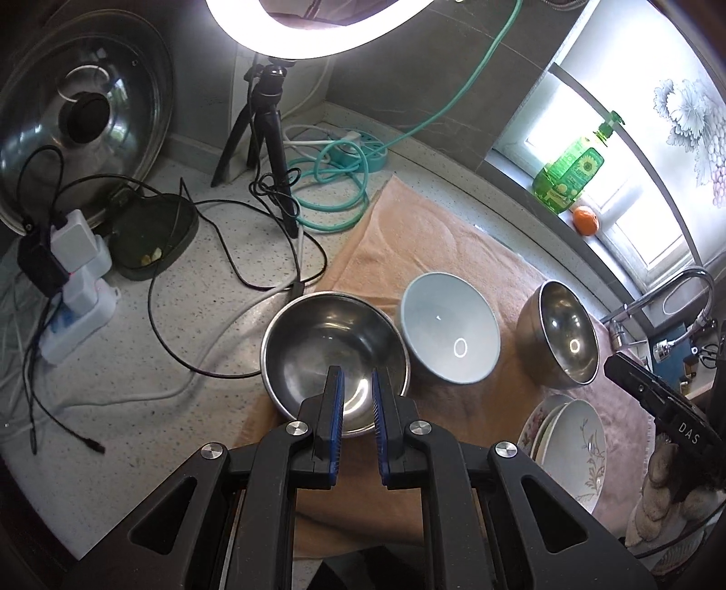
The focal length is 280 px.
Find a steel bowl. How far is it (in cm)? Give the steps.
Location: (334, 354)
Edge pixels: (263, 339), (408, 385)
Apparent span = sqrt((408 - 263)^2 + (385 - 339)^2) = 152 px
True span: about 11.0 cm
Depth = focal length * true span / apparent span = 280 * 11.0 / 152 = 20.3 cm
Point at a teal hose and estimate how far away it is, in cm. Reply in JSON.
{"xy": [366, 177], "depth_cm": 39.3}
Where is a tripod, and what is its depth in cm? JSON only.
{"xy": [268, 136], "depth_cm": 24.7}
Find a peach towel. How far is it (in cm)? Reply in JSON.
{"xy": [409, 236], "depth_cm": 35.2}
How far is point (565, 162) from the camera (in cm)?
39.5
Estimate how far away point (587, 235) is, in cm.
47.6
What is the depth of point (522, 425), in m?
0.27
